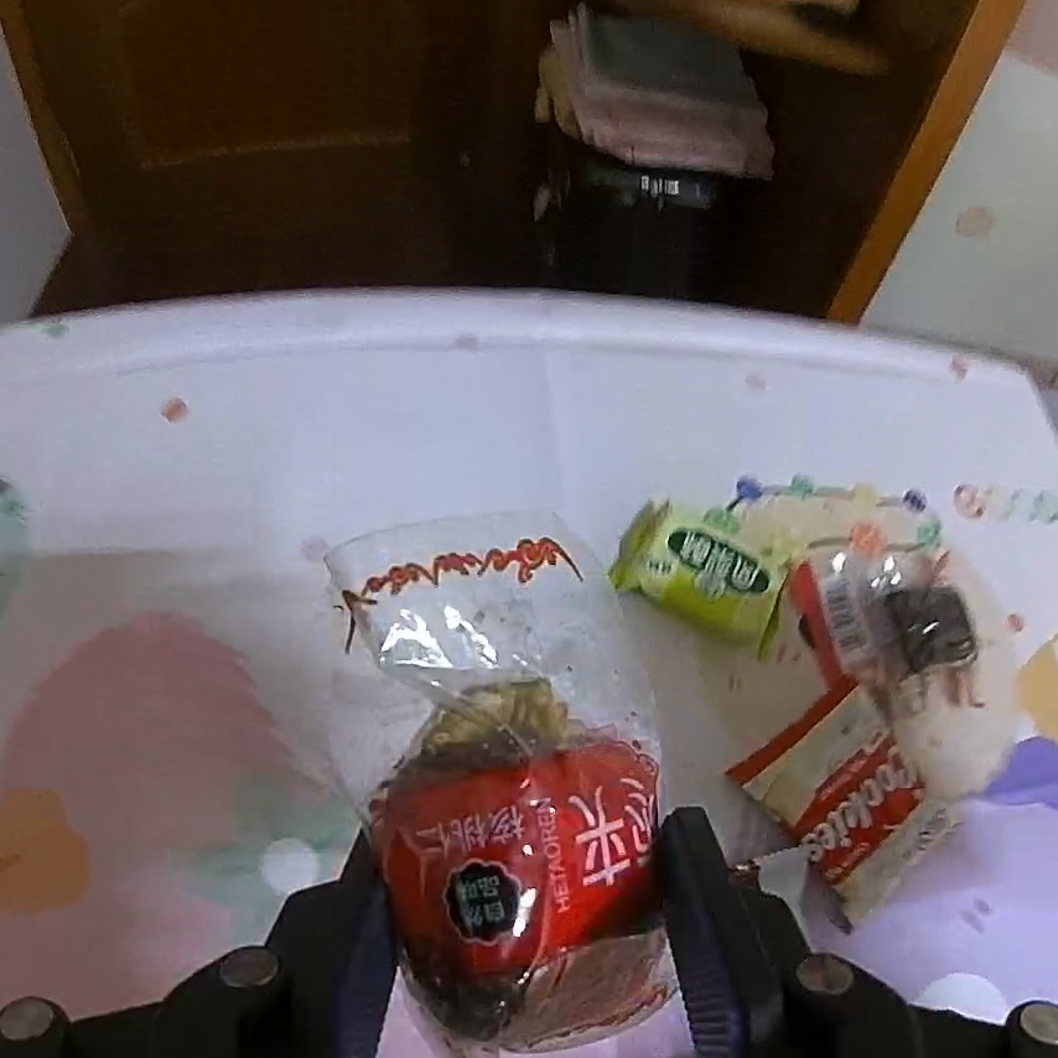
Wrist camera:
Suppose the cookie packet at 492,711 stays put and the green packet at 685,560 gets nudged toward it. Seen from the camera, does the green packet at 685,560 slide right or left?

Left.

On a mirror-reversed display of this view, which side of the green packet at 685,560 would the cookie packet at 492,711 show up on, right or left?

Right.

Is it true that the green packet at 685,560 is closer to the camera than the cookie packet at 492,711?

No.

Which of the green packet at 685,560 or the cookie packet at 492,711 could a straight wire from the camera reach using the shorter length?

The cookie packet.

